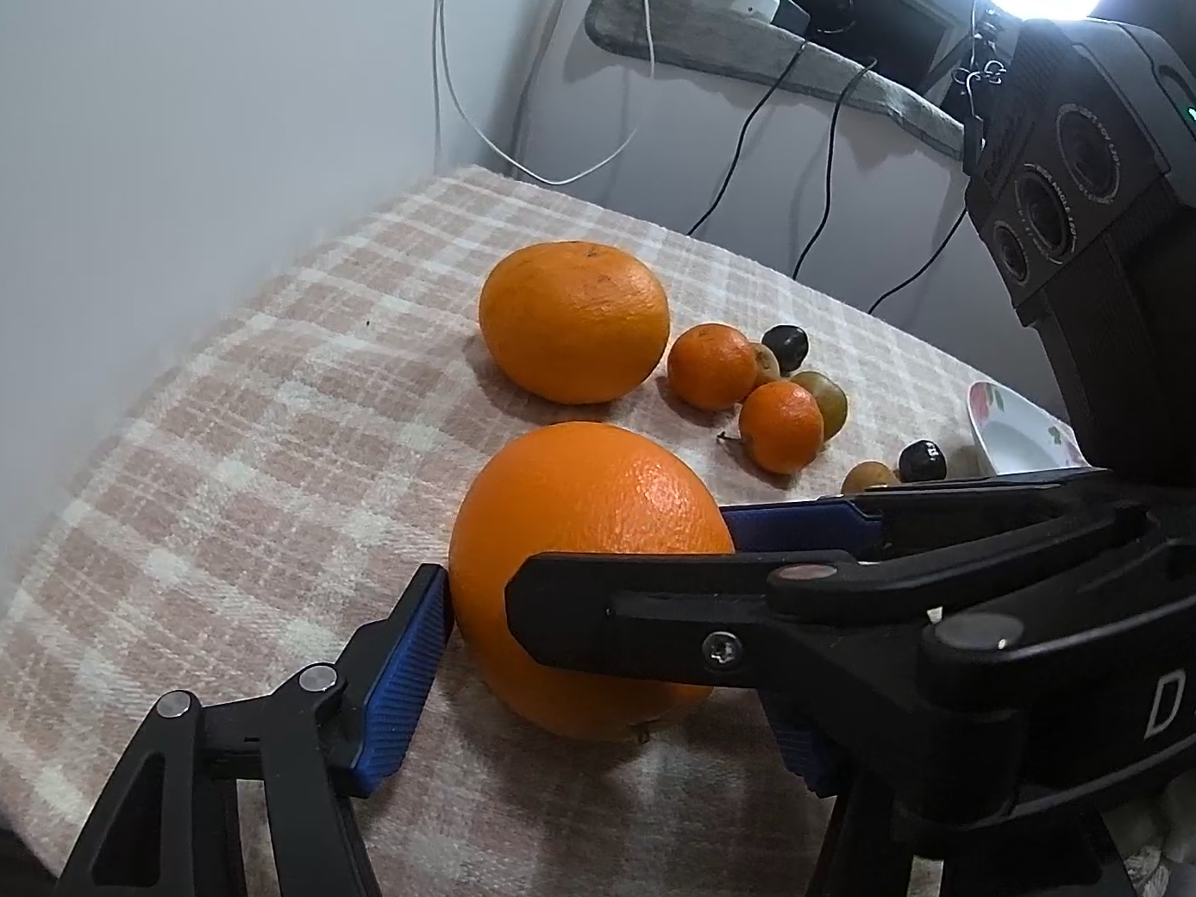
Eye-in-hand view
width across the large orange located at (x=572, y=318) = 3 inches
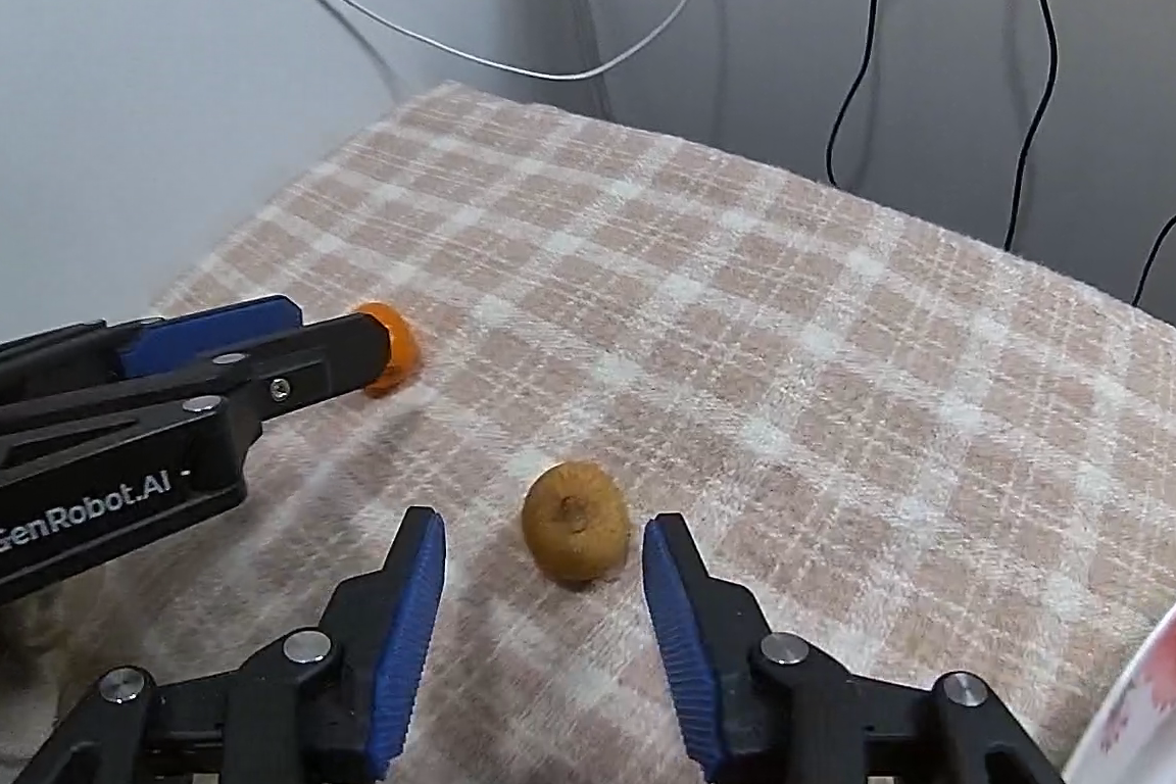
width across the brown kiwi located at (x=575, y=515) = 1 inch
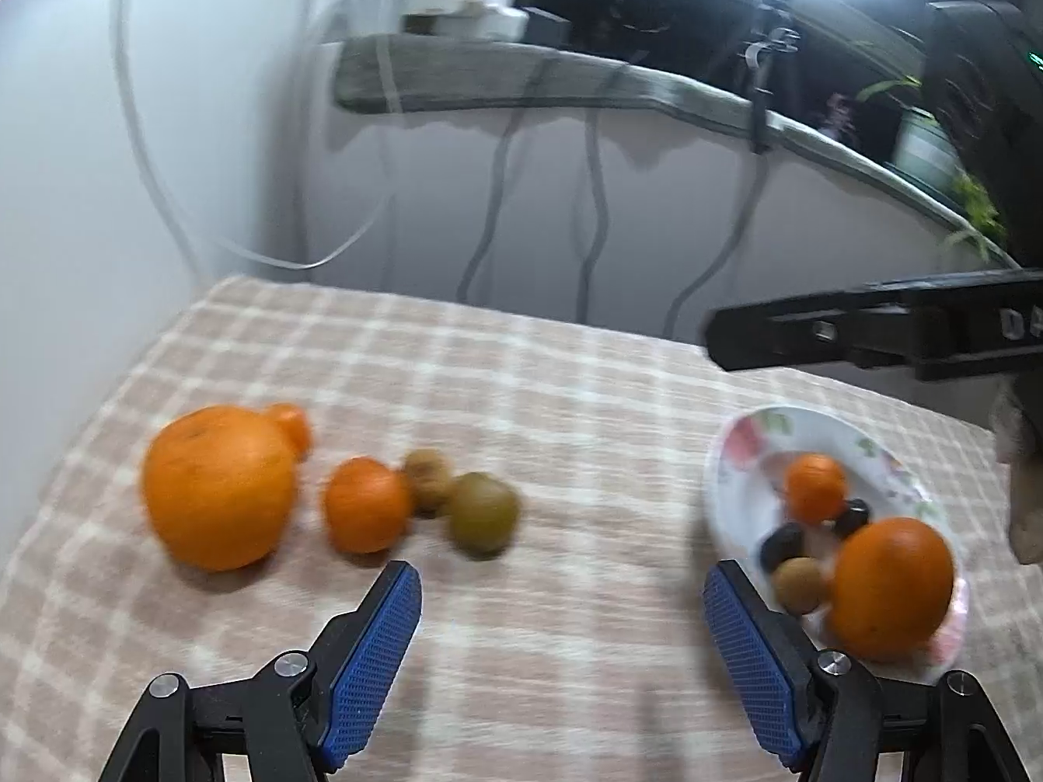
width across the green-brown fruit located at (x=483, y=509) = 1 inch
